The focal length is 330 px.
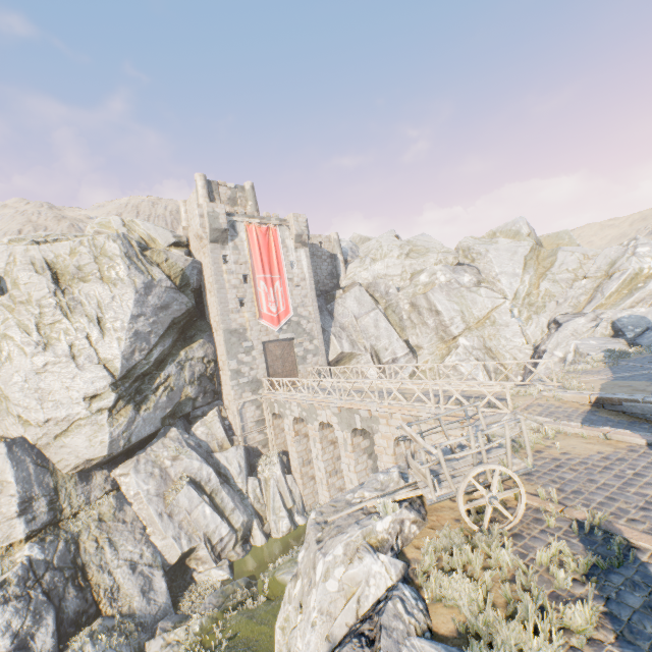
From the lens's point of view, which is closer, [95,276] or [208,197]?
[95,276]

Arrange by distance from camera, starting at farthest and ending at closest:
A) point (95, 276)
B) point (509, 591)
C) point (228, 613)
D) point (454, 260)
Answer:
1. point (454, 260)
2. point (95, 276)
3. point (228, 613)
4. point (509, 591)

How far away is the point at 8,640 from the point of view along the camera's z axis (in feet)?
40.9

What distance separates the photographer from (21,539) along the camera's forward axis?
14781mm

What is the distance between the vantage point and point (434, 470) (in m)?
6.76

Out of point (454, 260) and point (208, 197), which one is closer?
point (208, 197)

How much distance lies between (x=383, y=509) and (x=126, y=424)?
1855cm

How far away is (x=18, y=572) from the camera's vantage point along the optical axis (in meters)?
13.9

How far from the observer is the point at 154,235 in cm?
2544

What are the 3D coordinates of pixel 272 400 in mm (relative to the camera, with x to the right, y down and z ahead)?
(-4012, 5617, 24453)

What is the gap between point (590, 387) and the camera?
13.3m

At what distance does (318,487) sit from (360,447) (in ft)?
16.7

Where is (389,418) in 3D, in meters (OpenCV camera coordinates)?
(2.98, 4.31, 15.24)

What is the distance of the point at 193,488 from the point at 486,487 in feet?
60.2

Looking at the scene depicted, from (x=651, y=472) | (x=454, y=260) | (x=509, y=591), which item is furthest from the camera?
(x=454, y=260)

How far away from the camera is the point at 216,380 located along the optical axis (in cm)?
2492

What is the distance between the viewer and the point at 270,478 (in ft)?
74.0

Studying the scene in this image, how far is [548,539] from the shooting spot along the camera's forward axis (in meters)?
5.34

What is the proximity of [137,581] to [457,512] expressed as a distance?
1779 centimetres

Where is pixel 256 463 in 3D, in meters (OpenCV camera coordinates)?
(-5.11, 10.03, 23.88)

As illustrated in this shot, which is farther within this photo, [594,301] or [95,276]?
[594,301]

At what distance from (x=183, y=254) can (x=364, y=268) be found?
18.1 m

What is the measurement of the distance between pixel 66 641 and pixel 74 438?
29.0 feet
